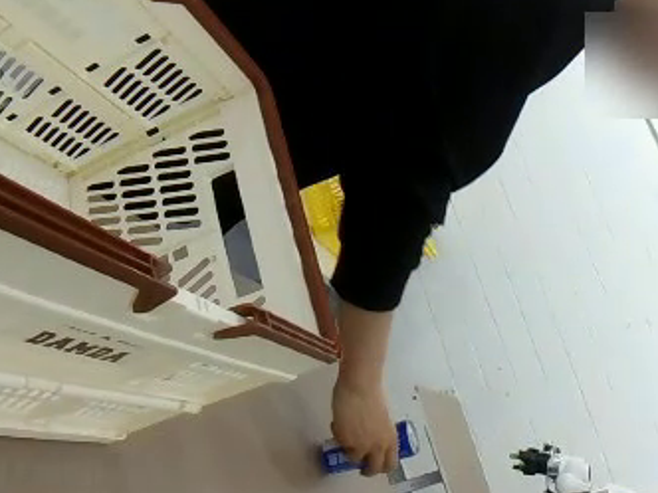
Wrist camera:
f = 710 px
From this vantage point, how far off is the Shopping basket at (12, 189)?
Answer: 21.0 centimeters
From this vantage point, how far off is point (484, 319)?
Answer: 491.9 centimeters
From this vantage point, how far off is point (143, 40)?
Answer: 51.0 centimeters
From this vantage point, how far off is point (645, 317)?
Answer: 443.4 centimeters
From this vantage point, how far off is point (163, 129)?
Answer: 60.5 centimeters
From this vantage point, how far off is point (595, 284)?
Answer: 464.0 centimeters
